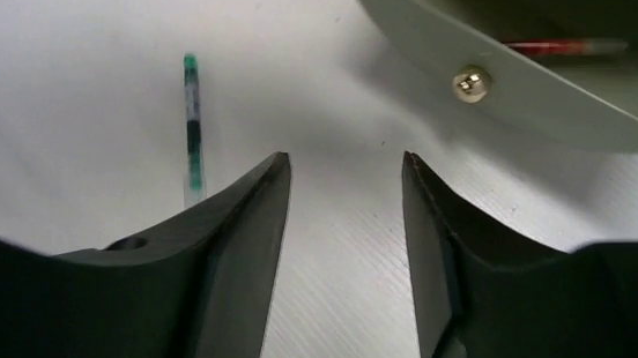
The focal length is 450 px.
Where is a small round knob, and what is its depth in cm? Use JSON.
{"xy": [470, 83], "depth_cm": 26.6}
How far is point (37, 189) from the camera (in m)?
0.319
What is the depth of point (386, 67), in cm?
34.9
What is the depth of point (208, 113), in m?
0.339
